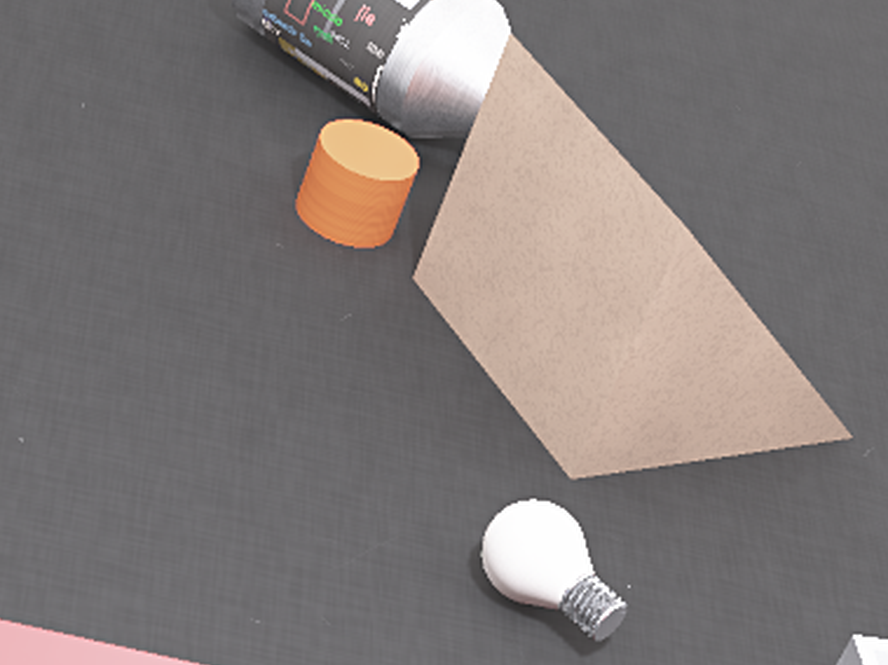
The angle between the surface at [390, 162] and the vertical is 90 degrees.
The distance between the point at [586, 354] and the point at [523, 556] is 8.6 cm.
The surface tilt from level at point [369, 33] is 72 degrees.
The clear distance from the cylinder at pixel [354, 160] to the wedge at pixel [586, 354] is 1.8 cm.
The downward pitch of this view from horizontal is 33 degrees.
